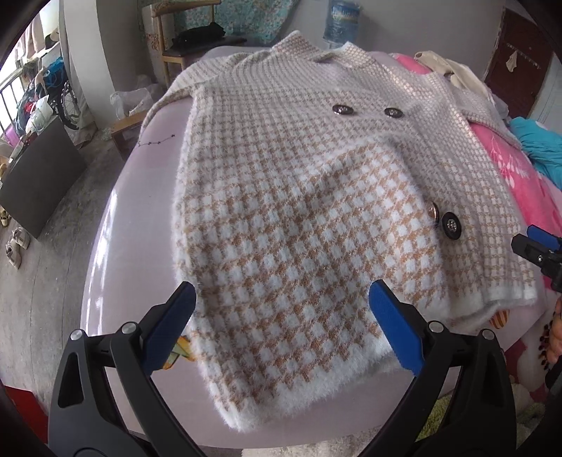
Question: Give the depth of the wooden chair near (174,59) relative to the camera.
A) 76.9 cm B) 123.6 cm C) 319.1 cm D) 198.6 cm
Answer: A

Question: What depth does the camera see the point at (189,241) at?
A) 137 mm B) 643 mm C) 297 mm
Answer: A

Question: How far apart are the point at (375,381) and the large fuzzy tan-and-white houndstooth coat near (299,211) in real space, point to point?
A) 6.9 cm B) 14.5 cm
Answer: B

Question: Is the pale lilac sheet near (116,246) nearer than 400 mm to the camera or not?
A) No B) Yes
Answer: B

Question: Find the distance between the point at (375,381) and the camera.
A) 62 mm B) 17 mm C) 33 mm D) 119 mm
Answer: D

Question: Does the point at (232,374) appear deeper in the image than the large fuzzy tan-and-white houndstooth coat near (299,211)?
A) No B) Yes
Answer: A

